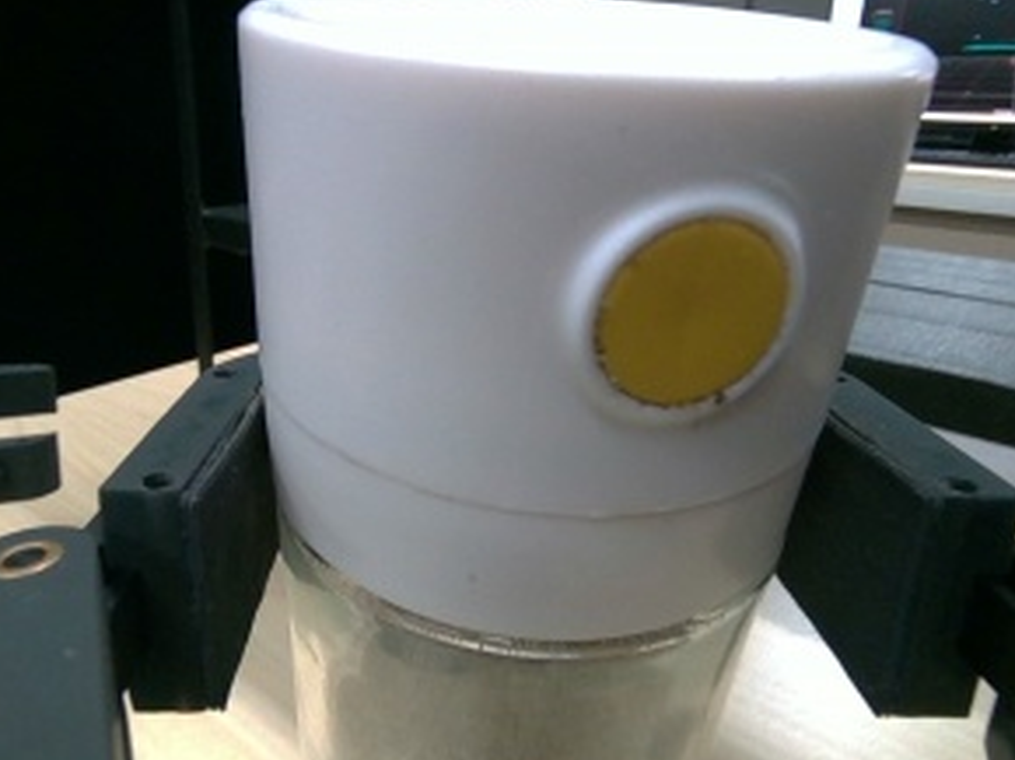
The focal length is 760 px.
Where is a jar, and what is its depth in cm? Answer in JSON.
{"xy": [565, 387], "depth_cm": 5.9}
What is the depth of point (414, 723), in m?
0.076
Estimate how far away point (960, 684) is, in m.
0.074
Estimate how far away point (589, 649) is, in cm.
7.0
